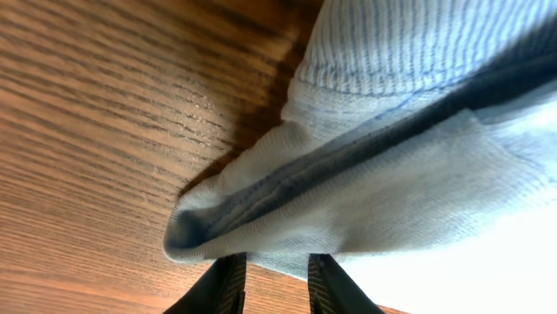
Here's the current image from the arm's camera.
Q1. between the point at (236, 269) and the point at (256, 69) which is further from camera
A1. The farther one is the point at (236, 269).

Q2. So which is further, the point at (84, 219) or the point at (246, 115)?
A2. My answer is the point at (84, 219).

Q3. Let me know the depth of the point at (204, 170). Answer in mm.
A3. 75 mm or so.

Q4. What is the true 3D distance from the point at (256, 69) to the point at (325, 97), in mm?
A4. ~15 mm

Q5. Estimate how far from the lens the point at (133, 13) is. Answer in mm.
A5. About 50 mm.

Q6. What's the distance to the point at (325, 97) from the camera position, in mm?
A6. Roughly 55 mm from the viewpoint.

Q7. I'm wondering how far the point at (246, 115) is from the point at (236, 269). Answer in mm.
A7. approx 42 mm

